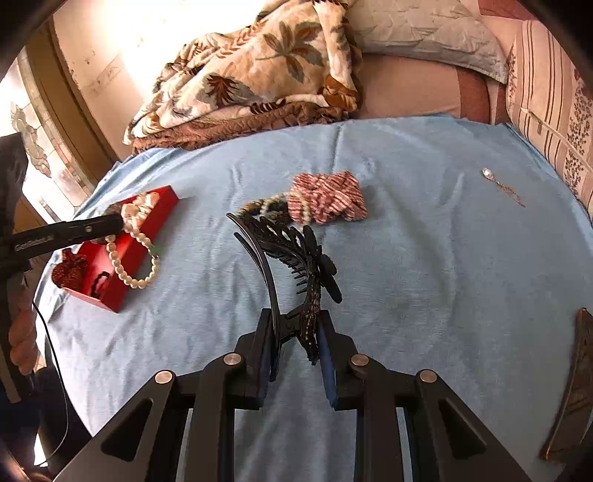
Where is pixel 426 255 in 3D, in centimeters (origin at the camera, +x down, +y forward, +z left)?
(-0.1, 18.8, -12.6)

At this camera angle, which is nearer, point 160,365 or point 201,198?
point 160,365

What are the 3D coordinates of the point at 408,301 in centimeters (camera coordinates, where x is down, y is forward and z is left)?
(3.7, 16.9, -9.6)

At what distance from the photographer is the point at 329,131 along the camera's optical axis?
0.396 m

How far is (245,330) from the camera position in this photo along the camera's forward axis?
0.193 m

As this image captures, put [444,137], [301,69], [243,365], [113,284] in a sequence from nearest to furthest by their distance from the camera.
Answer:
[243,365]
[113,284]
[444,137]
[301,69]

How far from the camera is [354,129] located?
1.242 ft

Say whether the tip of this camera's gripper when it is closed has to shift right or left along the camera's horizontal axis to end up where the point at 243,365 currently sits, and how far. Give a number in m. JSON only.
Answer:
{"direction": "left", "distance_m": 0.018}

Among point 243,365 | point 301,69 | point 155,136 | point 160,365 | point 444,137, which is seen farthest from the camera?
point 155,136

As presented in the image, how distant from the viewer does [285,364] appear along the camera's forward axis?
165 mm

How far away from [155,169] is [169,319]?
512 millimetres

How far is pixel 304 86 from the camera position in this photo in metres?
0.395

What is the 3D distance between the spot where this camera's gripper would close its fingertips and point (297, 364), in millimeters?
58

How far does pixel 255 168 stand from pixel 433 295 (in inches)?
12.78

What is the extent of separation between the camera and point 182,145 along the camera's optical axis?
542 mm

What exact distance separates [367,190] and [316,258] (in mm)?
174

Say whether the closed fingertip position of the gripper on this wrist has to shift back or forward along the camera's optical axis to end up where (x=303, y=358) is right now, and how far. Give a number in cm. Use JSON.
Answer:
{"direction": "forward", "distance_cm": 3.6}

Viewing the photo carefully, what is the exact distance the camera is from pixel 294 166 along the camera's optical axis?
335 millimetres

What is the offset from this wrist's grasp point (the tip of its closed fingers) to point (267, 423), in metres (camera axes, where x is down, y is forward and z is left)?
(0.088, 0.007, 0.019)

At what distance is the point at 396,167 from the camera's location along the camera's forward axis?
0.906 feet

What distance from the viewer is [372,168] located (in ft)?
0.940

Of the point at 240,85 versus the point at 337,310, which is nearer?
the point at 337,310

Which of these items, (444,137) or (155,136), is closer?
(444,137)

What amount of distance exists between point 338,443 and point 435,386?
0.355ft

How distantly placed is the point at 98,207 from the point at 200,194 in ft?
1.460

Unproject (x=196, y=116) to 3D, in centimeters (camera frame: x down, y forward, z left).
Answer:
(-35.4, 46.2, 24.2)

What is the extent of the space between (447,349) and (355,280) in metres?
0.101
